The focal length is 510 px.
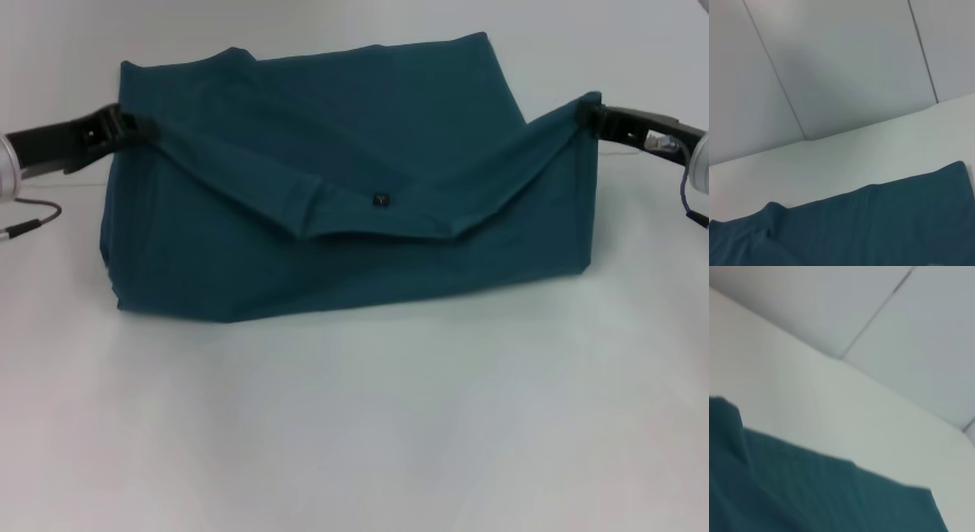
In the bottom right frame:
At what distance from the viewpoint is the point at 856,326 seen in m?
0.92

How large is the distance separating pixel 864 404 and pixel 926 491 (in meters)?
0.21

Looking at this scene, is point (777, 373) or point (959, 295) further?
point (959, 295)

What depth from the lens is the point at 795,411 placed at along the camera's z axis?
66.7 centimetres

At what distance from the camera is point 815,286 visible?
856 mm

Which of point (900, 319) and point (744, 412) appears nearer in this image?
point (744, 412)

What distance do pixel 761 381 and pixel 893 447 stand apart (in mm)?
253

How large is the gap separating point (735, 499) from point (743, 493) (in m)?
0.01

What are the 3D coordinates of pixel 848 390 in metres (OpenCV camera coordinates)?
(0.010, -0.014, 0.859)

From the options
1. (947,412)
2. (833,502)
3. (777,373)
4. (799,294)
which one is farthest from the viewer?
(947,412)

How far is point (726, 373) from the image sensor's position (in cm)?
62.0

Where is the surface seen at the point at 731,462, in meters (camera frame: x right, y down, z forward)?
(-0.102, 0.059, 0.474)

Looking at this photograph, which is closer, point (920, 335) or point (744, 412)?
point (744, 412)

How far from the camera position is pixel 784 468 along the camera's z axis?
20.81 inches

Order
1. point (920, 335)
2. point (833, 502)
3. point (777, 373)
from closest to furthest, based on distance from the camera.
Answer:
point (833, 502), point (777, 373), point (920, 335)

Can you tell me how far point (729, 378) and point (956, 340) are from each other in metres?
0.54

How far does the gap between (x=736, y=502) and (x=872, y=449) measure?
334 mm

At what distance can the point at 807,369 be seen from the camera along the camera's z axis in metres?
0.81

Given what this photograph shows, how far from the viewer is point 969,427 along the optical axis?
1177 mm

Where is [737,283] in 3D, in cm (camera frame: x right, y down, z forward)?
(-16.3, -18.0, 81.4)

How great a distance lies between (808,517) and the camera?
0.49 metres

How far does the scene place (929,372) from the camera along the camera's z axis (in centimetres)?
104.1

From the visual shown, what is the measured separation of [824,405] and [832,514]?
249 mm
